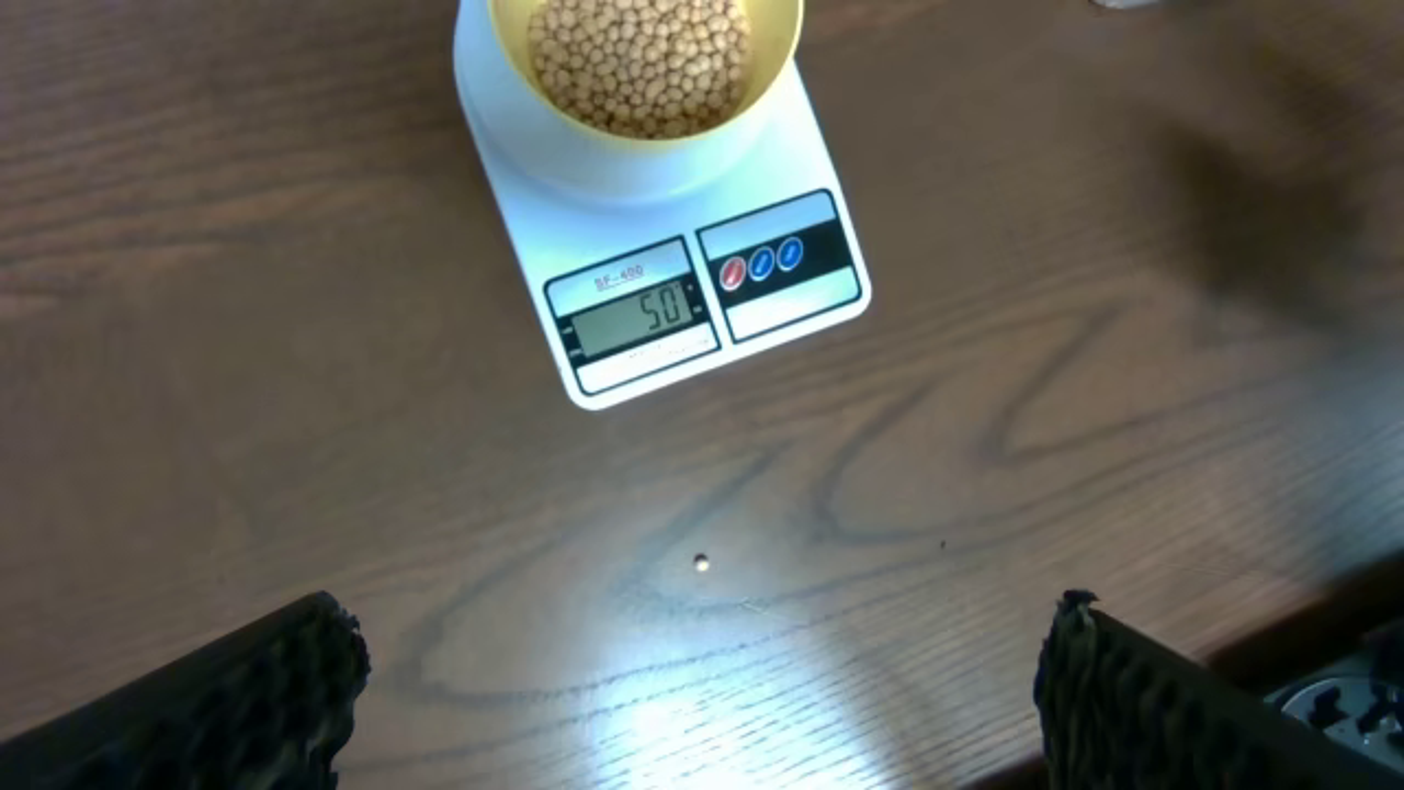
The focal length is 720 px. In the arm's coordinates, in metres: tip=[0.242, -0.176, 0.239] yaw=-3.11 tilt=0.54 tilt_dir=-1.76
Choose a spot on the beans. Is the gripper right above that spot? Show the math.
Beans: pixel (648, 53)
Where the gripper would land: (637, 502)
Gap right in the picture ≈ -0.001 m
Gap up in the picture ≈ 0.191 m
Picture right, in the arm's axes = (cos(yaw), sin(yaw)) = (cos(-3.11), sin(-3.11)) = (-1.000, -0.032)
Picture up, in the arm's axes = (-sin(yaw), cos(yaw)) = (0.032, -1.000)
Move = gap right × picture right + gap up × picture up = -0.001 × (-1.000, -0.032) + 0.191 × (0.032, -1.000) = (0.007, -0.191) m
New position = tip + move = (0.242, -0.176) + (0.007, -0.191) = (0.249, -0.367) m
Length of the move = √(0.007² + (-0.191)²) = 0.191 m
Lined up (within 0.02 m)? 0.191 ≥ 0.02, so no
